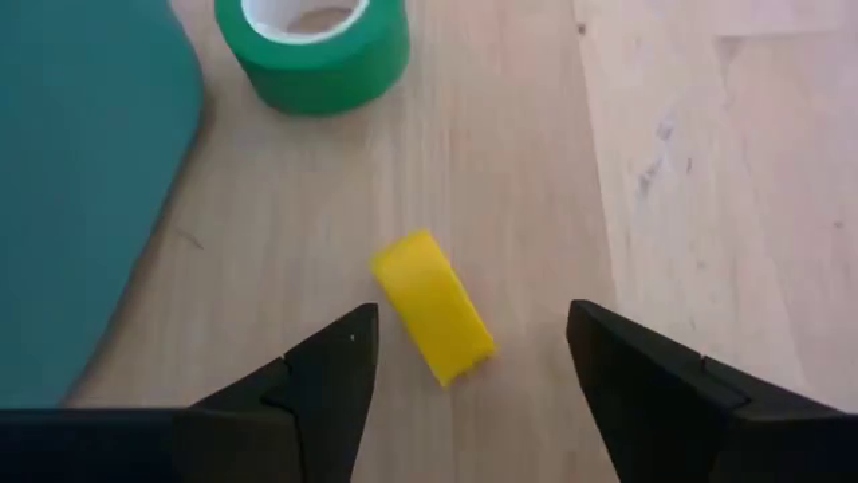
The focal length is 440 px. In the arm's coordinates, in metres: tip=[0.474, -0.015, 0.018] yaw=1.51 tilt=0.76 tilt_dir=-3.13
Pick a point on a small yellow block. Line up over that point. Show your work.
Small yellow block: at (429, 324)
Going straight down, the gripper lands at: (472, 318)
Error right in the picture ≈ -0.011 m
Error up in the picture ≈ -0.002 m
Picture right, in the arm's axes = (cos(yaw), sin(yaw)) = (cos(1.51), sin(1.51)) = (0.061, 0.998)
Picture up, in the arm's axes = (-sin(yaw), cos(yaw)) = (-0.998, 0.061)
Move = error right × picture right + error up × picture up = -0.011 × (0.061, 0.998) + (-0.002) × (-0.998, 0.061) = (0.001, -0.011) m
New position = tip + move = (0.474, -0.015) + (0.001, -0.011) = (0.475, -0.026) m
Distance to move = √(0.001² + (-0.011)²) = 0.011 m
Lined up before moving (within 0.02 m)? 0.011 < 0.02, so yes
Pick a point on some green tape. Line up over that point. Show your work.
Green tape: at (313, 48)
Going straight down, the gripper lands at: (472, 318)
Error right in the picture ≈ -0.046 m
Error up in the picture ≈ 0.081 m
Picture right, in the arm's axes = (cos(yaw), sin(yaw)) = (cos(1.51), sin(1.51)) = (0.061, 0.998)
Picture up, in the arm's axes = (-sin(yaw), cos(yaw)) = (-0.998, 0.061)
Move = error right × picture right + error up × picture up = -0.046 × (0.061, 0.998) + 0.081 × (-0.998, 0.061) = (-0.084, -0.041) m
New position = tip + move = (0.474, -0.015) + (-0.084, -0.041) = (0.390, -0.056) m
Distance to move = √((-0.084)² + (-0.041)²) = 0.093 m
Lined up before moving (within 0.02 m)? 0.093 ≥ 0.02, so no
